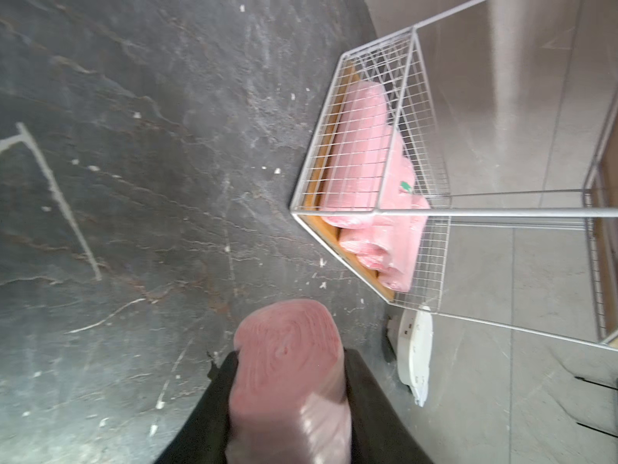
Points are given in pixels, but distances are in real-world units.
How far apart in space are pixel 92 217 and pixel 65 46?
0.072m

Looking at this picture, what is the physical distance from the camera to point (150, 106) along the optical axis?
137mm

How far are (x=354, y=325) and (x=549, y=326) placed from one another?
21.16 inches

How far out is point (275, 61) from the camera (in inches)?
8.43

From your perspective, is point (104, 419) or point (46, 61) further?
point (104, 419)

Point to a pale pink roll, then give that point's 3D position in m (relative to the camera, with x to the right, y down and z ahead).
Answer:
(287,349), at (-0.008, 0.037, 0.088)

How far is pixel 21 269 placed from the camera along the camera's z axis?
101 millimetres

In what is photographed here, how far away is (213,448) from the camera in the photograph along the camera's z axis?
0.205ft

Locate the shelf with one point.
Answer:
(376,209)

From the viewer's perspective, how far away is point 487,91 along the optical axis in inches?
17.86

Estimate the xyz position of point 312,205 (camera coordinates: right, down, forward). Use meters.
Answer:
(0.003, -0.024, 0.245)

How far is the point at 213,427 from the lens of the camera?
66 millimetres

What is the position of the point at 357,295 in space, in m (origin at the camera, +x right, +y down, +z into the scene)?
(0.067, 0.081, 0.368)

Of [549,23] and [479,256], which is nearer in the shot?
[549,23]

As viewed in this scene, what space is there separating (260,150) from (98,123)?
108mm

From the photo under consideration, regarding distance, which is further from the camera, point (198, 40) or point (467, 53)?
point (467, 53)

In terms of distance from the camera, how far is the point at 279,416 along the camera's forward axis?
0.071 metres

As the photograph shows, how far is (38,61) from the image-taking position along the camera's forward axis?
0.329 feet

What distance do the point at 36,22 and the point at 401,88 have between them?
0.237 metres
